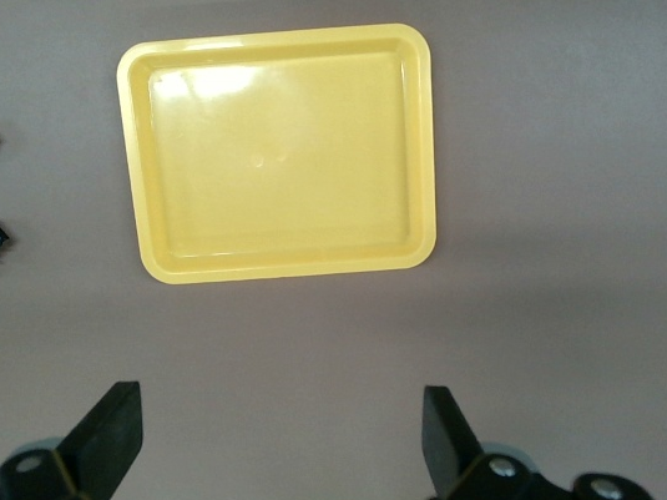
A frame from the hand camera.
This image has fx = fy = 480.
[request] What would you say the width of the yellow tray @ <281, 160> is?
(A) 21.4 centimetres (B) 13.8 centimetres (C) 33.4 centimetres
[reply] C
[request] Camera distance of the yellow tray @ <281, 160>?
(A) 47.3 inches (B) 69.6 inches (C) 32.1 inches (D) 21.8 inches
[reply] D
